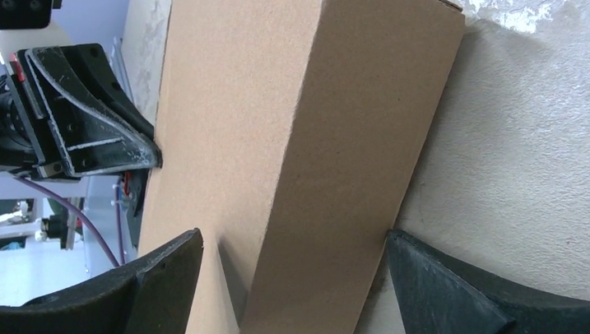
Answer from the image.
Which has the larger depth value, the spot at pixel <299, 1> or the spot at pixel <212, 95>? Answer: The spot at pixel <212, 95>
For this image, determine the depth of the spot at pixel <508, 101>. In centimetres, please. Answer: 12 centimeters
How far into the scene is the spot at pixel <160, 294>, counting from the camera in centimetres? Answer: 11 centimeters
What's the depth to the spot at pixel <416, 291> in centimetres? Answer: 11 centimeters
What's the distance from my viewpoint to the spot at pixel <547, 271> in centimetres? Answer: 11 centimeters
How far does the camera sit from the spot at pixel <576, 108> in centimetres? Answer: 11 centimeters
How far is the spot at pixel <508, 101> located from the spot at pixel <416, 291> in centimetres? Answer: 7 centimeters
